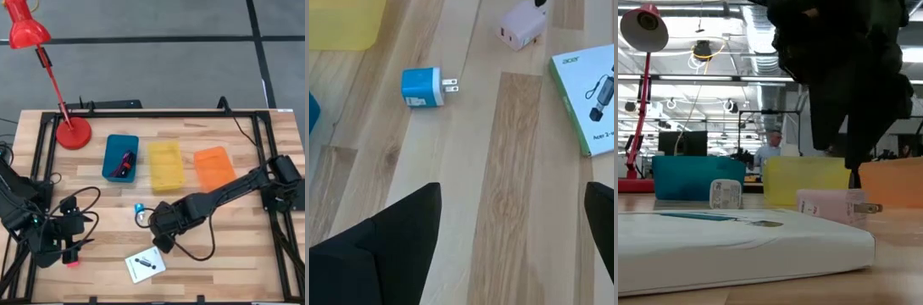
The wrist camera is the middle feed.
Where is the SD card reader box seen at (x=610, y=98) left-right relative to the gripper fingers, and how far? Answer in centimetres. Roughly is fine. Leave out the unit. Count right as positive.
11
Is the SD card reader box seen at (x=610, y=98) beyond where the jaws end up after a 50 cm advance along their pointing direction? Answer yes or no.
no
